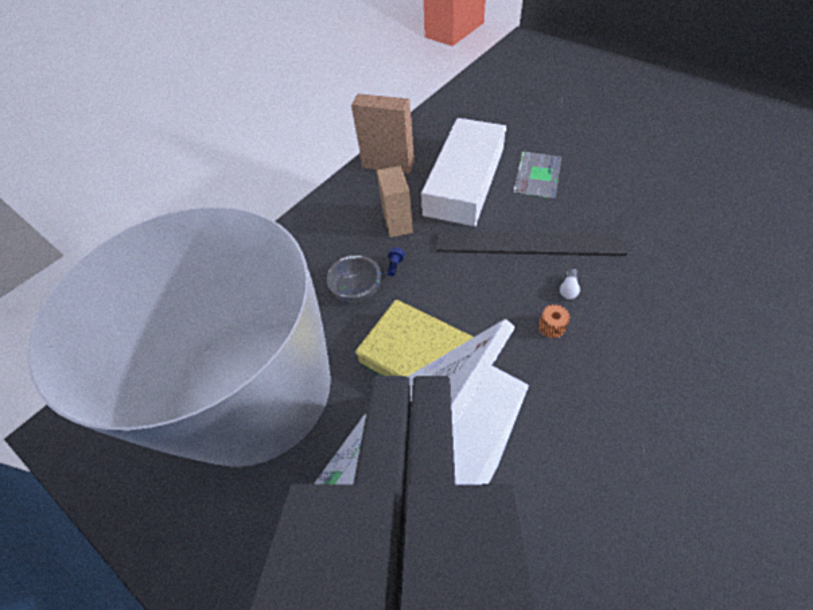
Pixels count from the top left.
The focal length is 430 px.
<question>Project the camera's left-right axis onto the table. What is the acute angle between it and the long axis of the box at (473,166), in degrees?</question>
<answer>71</answer>
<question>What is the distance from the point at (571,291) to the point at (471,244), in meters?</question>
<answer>0.128</answer>
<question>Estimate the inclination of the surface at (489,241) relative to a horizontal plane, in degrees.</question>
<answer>0</answer>
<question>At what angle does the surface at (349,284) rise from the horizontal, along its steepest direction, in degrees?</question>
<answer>0</answer>
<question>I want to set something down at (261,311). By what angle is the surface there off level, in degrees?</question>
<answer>81</answer>
